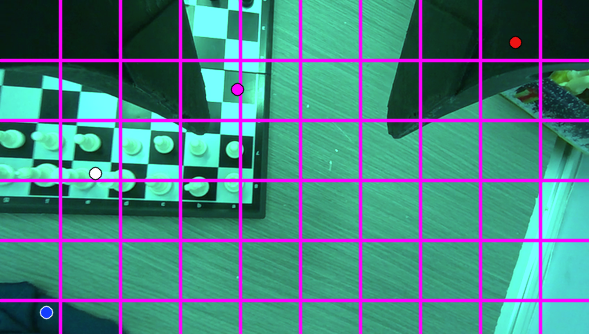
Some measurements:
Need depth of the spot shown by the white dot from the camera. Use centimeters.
In camera coordinates, the spot shown by the white dot has a depth of 26 centimetres.

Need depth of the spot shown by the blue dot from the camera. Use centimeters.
In this image, the depth of the spot shown by the blue dot is roughly 25 centimetres.

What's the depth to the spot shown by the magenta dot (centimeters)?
The spot shown by the magenta dot appears at a camera distance of 29 centimetres.

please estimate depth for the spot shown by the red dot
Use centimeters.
As far as I can tell, the spot shown by the red dot is 6 centimetres from the camera.

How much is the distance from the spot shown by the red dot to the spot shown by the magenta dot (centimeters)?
The distance separating the spot shown by the red dot and the spot shown by the magenta dot is roughly 26 centimetres.

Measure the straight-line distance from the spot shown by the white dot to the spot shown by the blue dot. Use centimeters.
A straight line from the spot shown by the white dot to the spot shown by the blue dot would be 12 centimetres long.

